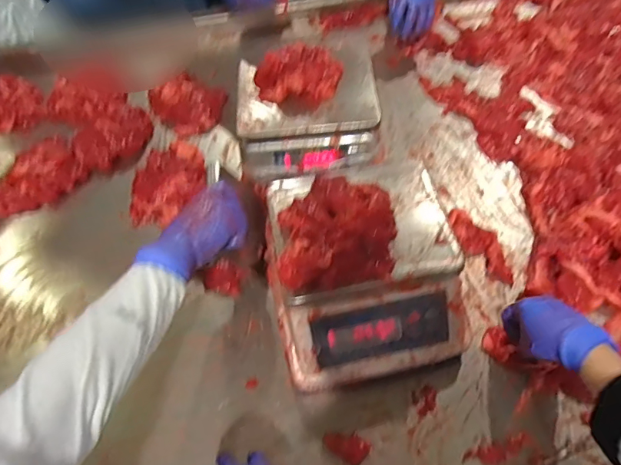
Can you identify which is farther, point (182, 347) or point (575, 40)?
point (575, 40)

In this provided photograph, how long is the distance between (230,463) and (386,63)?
0.768 metres

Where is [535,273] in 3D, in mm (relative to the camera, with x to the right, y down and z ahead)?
(319, 58, 632)

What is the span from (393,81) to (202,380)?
635 millimetres

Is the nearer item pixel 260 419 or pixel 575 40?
pixel 260 419

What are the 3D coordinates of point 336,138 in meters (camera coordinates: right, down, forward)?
(0.041, -0.148, 0.718)

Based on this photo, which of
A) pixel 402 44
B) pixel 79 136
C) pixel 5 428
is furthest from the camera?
pixel 402 44

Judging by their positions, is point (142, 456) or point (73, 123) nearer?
point (142, 456)

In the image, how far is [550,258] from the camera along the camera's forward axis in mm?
633

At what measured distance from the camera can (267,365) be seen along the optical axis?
0.618 m

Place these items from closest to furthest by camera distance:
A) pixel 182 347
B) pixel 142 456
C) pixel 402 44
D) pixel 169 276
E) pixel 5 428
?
pixel 5 428
pixel 169 276
pixel 142 456
pixel 182 347
pixel 402 44

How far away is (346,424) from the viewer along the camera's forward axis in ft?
1.827

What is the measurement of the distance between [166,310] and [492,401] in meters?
0.400

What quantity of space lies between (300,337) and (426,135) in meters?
0.462

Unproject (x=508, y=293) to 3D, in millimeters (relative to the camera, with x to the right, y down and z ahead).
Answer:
(279, 86, 631)

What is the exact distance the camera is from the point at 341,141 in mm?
721

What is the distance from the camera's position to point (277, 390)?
0.598 m

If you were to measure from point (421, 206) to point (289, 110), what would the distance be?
28.2 cm

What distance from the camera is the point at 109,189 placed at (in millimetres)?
838

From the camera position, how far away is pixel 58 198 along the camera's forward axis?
81.2 centimetres

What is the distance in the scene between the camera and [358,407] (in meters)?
0.565

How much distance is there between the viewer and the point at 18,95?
0.924 meters

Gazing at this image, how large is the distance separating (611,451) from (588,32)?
78.4cm
